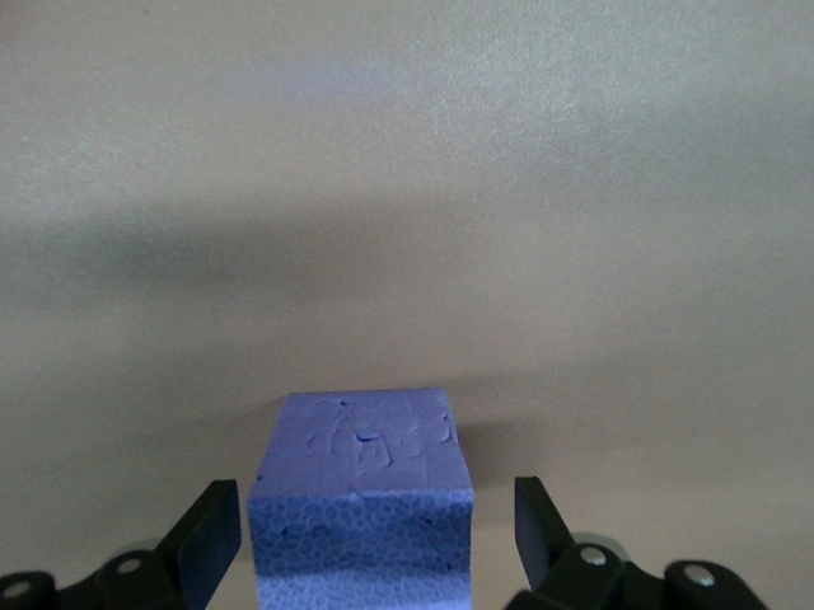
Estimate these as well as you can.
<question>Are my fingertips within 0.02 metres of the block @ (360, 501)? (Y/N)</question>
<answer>N</answer>
